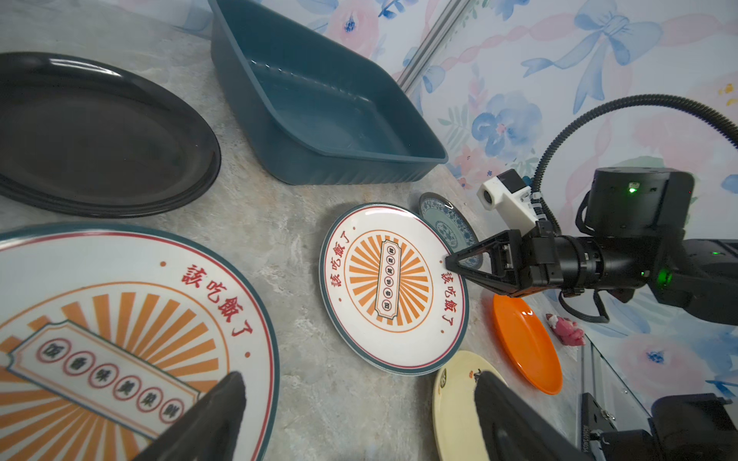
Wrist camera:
How far is the patterned plate at pixel (449, 223) from me, looking through this camera, in centimeters? Leave out the unit.
Answer:
47.6
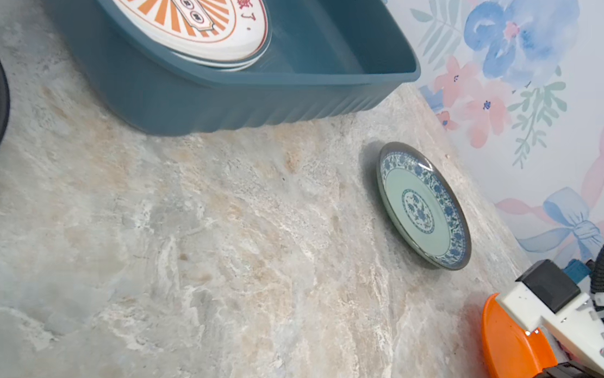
How far is the spot at pixel (60, 238) from me, looking through this camera, in centimeters? Leave out the unit.
Answer:
18.3
